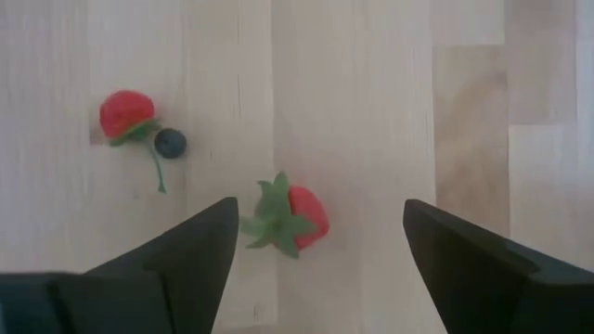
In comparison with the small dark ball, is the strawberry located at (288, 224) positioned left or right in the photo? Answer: right
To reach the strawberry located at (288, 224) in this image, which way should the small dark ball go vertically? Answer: down
